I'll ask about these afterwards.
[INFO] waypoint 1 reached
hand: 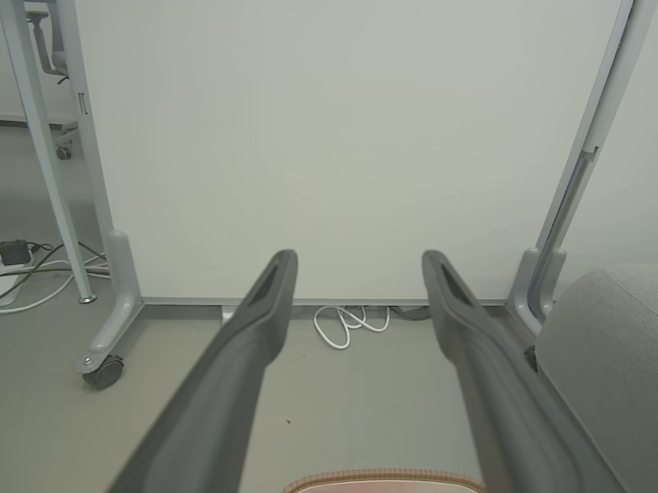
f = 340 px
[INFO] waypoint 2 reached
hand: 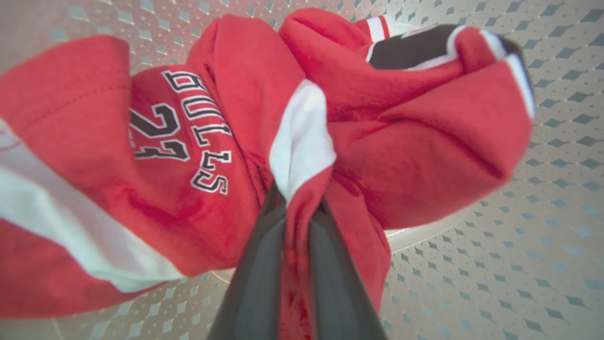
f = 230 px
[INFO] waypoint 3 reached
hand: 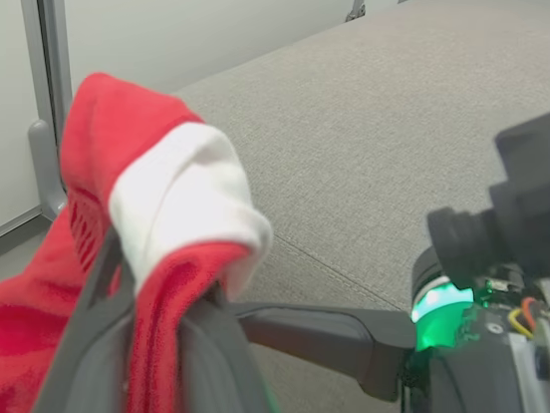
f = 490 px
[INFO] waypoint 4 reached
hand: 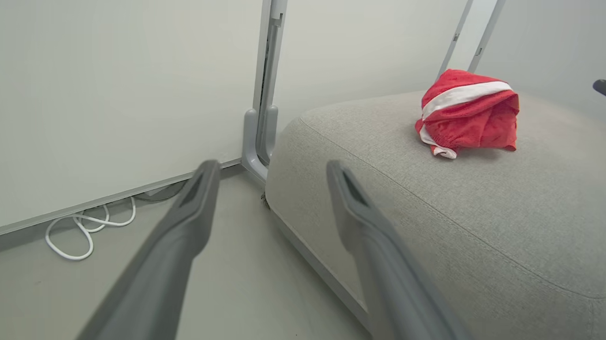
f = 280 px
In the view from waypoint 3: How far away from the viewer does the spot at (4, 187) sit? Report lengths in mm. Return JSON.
{"estimate_mm": 714}
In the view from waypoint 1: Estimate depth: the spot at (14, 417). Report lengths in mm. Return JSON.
{"estimate_mm": 626}
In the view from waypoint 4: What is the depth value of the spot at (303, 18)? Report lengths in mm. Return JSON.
{"estimate_mm": 736}
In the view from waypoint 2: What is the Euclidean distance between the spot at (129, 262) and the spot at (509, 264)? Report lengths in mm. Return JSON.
{"estimate_mm": 201}
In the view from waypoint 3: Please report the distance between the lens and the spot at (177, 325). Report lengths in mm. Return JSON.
{"estimate_mm": 72}
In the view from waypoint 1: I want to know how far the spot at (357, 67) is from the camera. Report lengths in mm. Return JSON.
{"estimate_mm": 589}
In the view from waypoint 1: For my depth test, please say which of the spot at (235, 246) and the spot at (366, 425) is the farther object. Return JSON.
{"estimate": "spot at (235, 246)"}
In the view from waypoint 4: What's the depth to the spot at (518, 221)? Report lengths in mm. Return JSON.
{"estimate_mm": 351}
